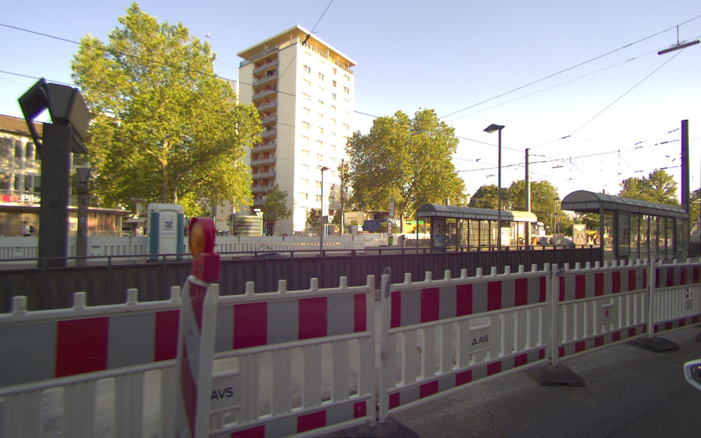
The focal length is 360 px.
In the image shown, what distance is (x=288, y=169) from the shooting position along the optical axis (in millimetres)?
70379

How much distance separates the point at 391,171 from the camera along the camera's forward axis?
45899 mm

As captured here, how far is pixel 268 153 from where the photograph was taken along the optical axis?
7641 cm

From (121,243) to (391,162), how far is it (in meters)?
33.7

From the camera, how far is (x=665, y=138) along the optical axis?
23.2 metres

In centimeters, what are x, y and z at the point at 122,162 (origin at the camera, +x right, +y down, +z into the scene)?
(-1842, -455, 2875)

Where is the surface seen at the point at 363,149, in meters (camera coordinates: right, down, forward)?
(1.44, -9.84, 50.91)

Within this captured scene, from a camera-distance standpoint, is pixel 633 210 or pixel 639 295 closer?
pixel 639 295

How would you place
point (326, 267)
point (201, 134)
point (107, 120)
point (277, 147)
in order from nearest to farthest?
point (326, 267), point (107, 120), point (201, 134), point (277, 147)

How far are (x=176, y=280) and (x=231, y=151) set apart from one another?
32.7m

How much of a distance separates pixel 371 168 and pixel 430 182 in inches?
387

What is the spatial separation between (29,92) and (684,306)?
32.2 ft

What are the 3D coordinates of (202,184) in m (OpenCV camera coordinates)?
(-16.76, -4.02, 40.00)

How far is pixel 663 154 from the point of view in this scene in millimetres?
21609

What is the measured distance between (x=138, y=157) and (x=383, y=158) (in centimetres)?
2992

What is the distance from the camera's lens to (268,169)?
76441 millimetres

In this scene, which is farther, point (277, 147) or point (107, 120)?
point (277, 147)

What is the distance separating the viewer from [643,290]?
477cm

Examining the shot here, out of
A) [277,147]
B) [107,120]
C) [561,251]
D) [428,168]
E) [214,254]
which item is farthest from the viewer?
[277,147]

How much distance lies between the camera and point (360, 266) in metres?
7.73

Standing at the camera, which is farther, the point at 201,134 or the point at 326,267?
the point at 201,134

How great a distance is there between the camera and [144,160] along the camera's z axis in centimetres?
3028

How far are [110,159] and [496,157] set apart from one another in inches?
1191
